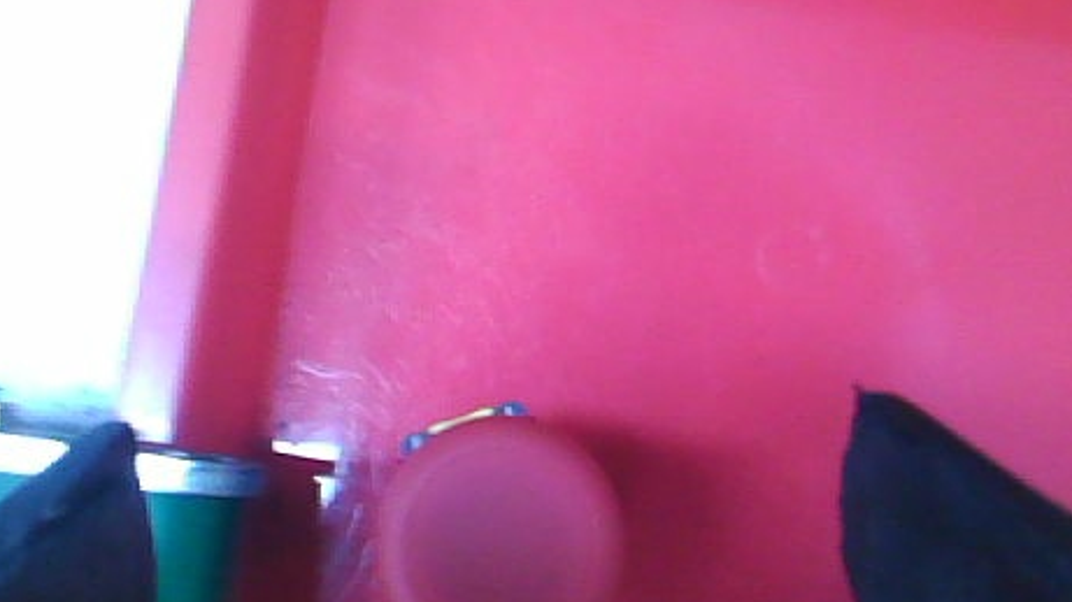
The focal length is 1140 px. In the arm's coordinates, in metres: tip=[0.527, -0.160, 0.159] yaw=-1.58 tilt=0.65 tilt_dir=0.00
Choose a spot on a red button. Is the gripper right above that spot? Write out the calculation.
Red button: at (503, 547)
Where the gripper would land: (509, 509)
Gap right in the picture ~ -0.001 m
Gap up in the picture ~ -0.005 m
Picture right, in the arm's axes = (cos(yaw), sin(yaw)) = (cos(-1.58), sin(-1.58)) = (-0.009, -1.000)
Picture up, in the arm's axes = (-sin(yaw), cos(yaw)) = (1.000, -0.009)
Move = gap right * picture right + gap up * picture up = -0.001 * (-0.009, -1.000) + (-0.005) * (1.000, -0.009) = (-0.005, 0.001) m
New position = tip + move = (0.527, -0.160) + (-0.005, 0.001) = (0.522, -0.159) m
Length of the move = sqrt((-0.005)**2 + 0.001**2) = 0.005 m
Lined up (within 0.02 m)? 0.005 < 0.02, so yes
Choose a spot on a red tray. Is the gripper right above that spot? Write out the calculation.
Red tray: at (726, 117)
Where the gripper would land: (509, 509)
Gap right in the picture ~ 0.053 m
Gap up in the picture ~ 0.088 m
Picture right, in the arm's axes = (cos(yaw), sin(yaw)) = (cos(-1.58), sin(-1.58)) = (-0.009, -1.000)
Picture up, in the arm's axes = (-sin(yaw), cos(yaw)) = (1.000, -0.009)
Move = gap right * picture right + gap up * picture up = 0.053 * (-0.009, -1.000) + 0.088 * (1.000, -0.009) = (0.088, -0.054) m
New position = tip + move = (0.527, -0.160) + (0.088, -0.054) = (0.615, -0.214) m
Length of the move = sqrt(0.088**2 + (-0.054)**2) = 0.103 m
Lined up (within 0.02 m)? 0.103 >= 0.02, so no
